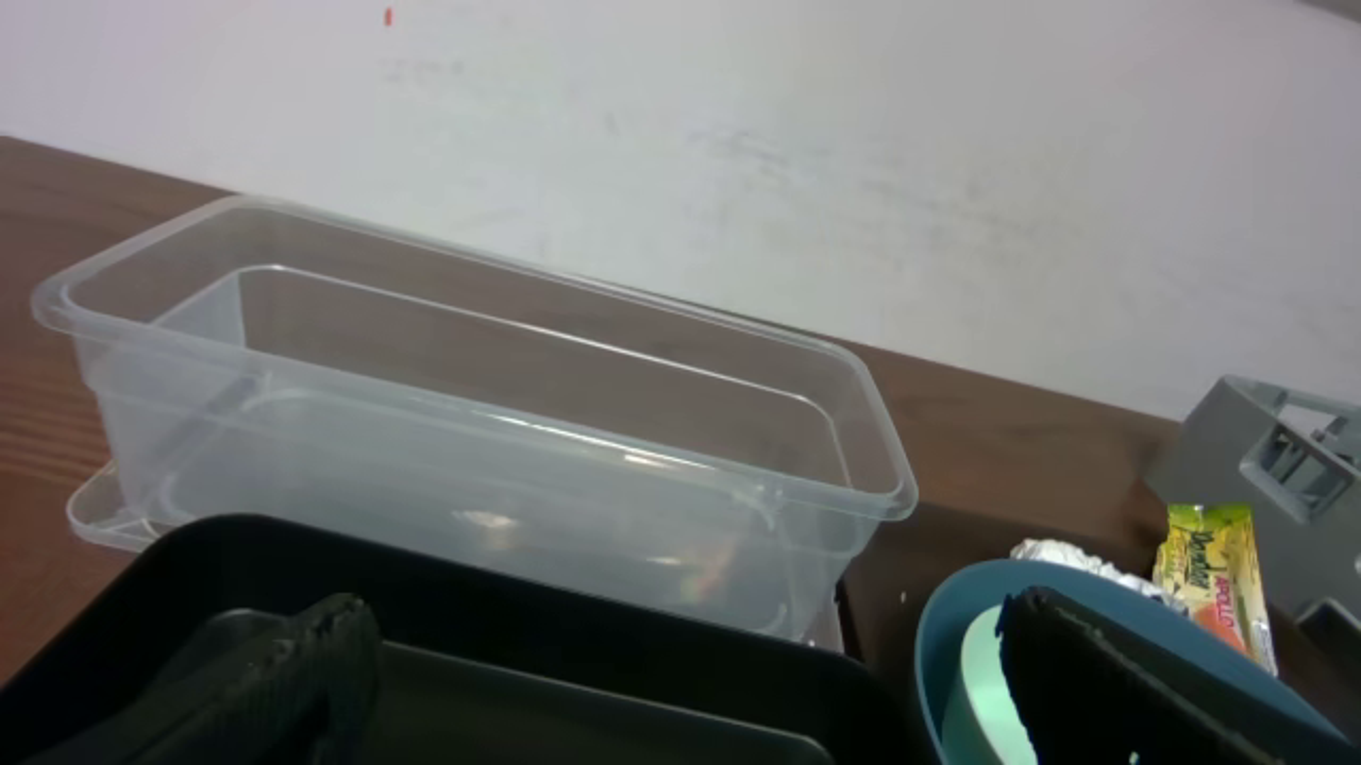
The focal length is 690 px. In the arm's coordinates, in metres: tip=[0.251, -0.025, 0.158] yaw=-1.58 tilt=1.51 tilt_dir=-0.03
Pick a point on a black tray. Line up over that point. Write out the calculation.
Black tray: at (490, 636)
Where the gripper would land: below the image
Offset right in the image ≈ -0.031 m
Offset up in the image ≈ 0.113 m
Image right, in the arm's axes = (cos(yaw), sin(yaw)) = (cos(-1.58), sin(-1.58)) = (-0.009, -1.000)
Image up, in the arm's axes = (-sin(yaw), cos(yaw)) = (1.000, -0.009)
Move = offset right × image right + offset up × image up = -0.031 × (-0.009, -1.000) + 0.113 × (1.000, -0.009) = (0.113, 0.030) m
Goal = tip + move = (0.251, -0.025) + (0.113, 0.030) = (0.364, 0.005) m
Distance to move = √(0.113² + 0.030²) = 0.117 m
Already lined up (within 0.02 m)? 0.117 ≥ 0.02, so no
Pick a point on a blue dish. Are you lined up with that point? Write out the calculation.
Blue dish: at (953, 634)
Where the gripper would land: below the image
Offset right in the image ≈ 0.152 m
Offset up in the image ≈ 0.130 m
Image right, in the arm's axes = (cos(yaw), sin(yaw)) = (cos(-1.58), sin(-1.58)) = (-0.009, -1.000)
Image up, in the arm's axes = (-sin(yaw), cos(yaw)) = (1.000, -0.009)
Move = offset right × image right + offset up × image up = 0.152 × (-0.009, -1.000) + 0.130 × (1.000, -0.009) = (0.129, -0.153) m
Goal = tip + move = (0.251, -0.025) + (0.129, -0.153) = (0.380, -0.178) m
Distance to move = √(0.129² + (-0.153)²) = 0.200 m
Lined up (within 0.02 m)? 0.200 ≥ 0.02, so no
